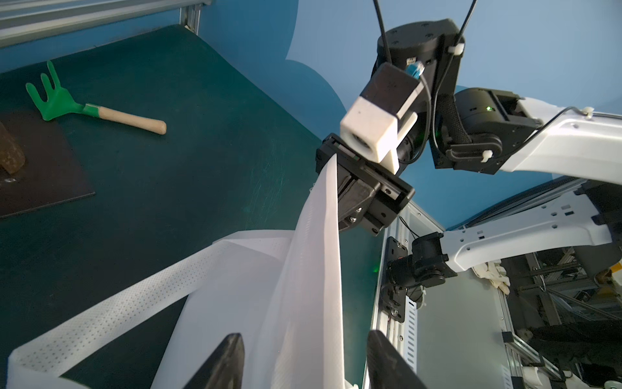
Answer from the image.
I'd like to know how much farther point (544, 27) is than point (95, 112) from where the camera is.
About 0.061 meters

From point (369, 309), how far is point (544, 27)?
About 0.586 meters

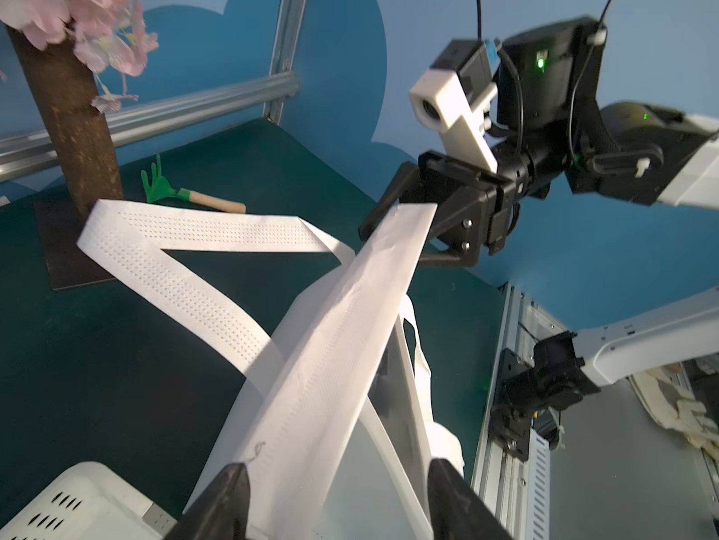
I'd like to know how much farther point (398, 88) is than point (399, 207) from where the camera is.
About 0.413 meters

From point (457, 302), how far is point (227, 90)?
About 0.591 meters

